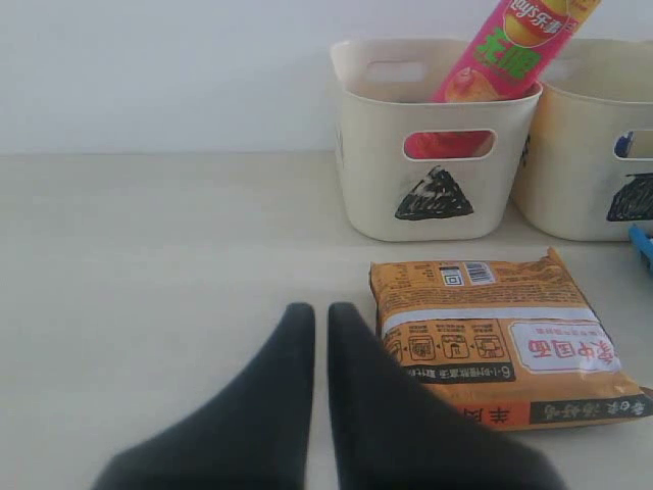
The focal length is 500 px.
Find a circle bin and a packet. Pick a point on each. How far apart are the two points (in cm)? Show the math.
Circle bin: pixel (584, 183), depth ~ 45.3 cm
Packet: pixel (504, 339), depth ~ 32.0 cm
Offset across the image ~ 16.1 cm
Depth offset = 45.3 - 32.0 = 13.3 cm
Distance = sqrt(offset across the image**2 + depth offset**2) = sqrt(16.1**2 + 13.3**2) = 20.9 cm
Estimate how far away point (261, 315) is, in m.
0.401
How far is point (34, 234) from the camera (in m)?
0.501
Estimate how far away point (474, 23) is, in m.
0.611
